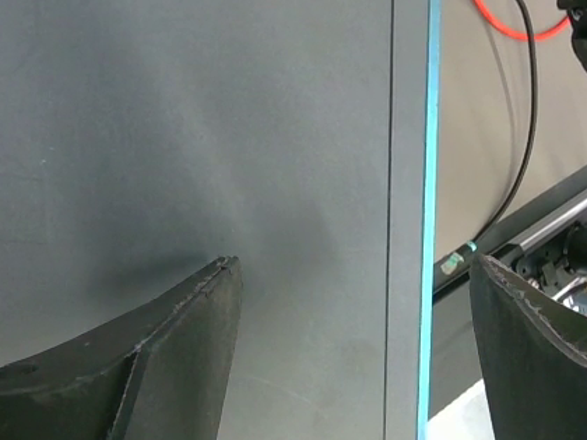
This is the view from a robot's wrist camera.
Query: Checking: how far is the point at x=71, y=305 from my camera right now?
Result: Approximately 144 millimeters.
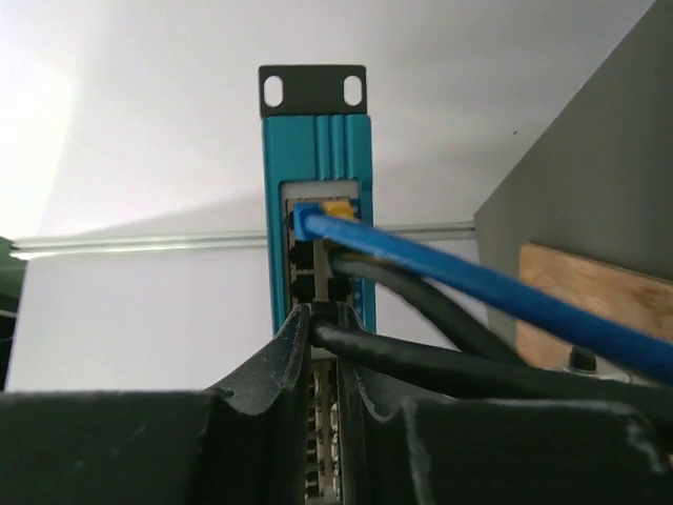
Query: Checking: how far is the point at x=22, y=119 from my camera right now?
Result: Approximately 452 millimeters.
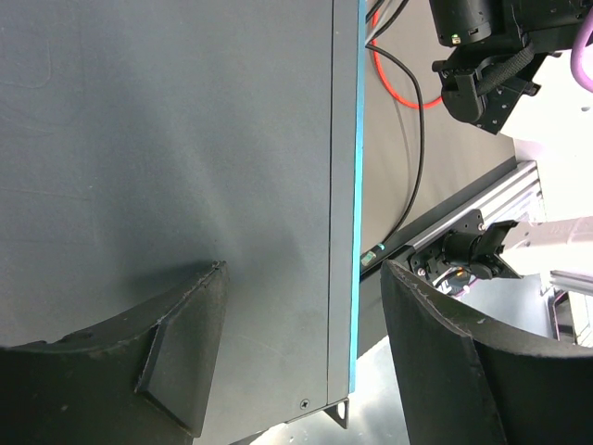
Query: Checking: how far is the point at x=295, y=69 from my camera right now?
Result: Approximately 162 millimeters.
